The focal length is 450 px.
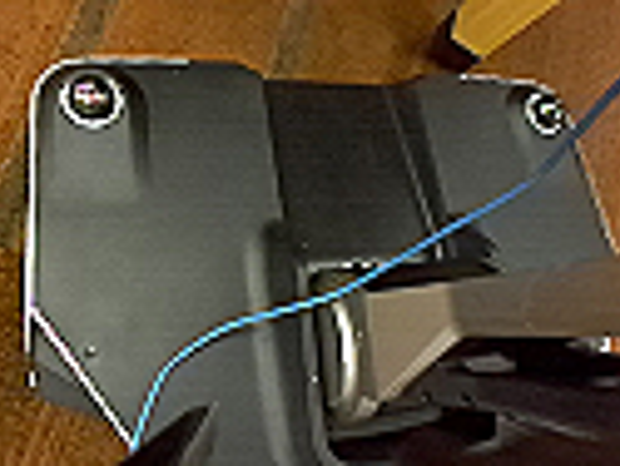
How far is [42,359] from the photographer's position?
1.113 ft

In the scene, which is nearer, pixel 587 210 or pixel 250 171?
pixel 250 171

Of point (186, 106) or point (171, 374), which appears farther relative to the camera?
point (186, 106)

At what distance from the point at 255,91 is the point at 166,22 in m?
0.422

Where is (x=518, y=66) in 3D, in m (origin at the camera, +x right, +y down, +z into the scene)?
(0.447, -0.359, 1.007)

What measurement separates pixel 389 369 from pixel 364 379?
3.4cm

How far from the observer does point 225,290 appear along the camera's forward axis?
38.7cm

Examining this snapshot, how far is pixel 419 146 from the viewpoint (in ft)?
1.788

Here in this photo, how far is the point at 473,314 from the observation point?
0.273 meters

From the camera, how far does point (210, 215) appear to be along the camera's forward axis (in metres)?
0.406

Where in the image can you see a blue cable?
(384, 265)

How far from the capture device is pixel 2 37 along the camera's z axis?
65.7 centimetres

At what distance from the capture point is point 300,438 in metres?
0.360

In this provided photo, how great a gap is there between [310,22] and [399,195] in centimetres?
46.8

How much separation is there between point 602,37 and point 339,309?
3.619ft

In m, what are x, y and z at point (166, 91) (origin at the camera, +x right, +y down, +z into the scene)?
(-0.140, -0.137, 0.429)

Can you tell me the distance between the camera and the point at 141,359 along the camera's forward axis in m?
0.353

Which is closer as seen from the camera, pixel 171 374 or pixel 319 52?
pixel 171 374
